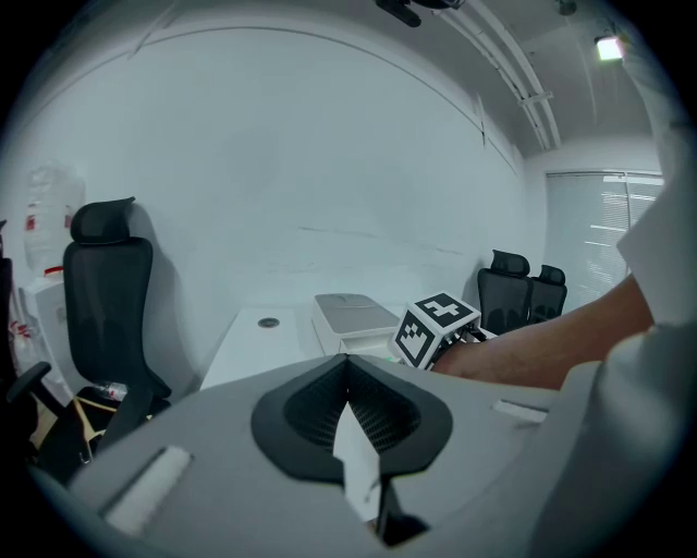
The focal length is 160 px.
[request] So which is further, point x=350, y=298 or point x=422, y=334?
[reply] Point x=350, y=298
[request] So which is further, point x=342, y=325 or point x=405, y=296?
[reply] Point x=405, y=296
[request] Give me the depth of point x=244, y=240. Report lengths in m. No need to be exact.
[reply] 0.51 m
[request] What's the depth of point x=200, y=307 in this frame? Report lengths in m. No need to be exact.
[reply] 0.48 m
